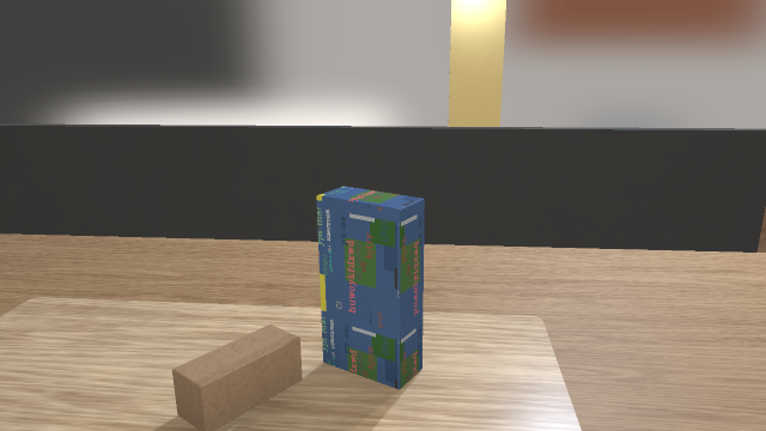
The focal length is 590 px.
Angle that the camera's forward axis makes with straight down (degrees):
73
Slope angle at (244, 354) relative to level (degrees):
0
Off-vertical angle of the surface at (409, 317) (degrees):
0
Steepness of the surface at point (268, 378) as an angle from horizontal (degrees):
90
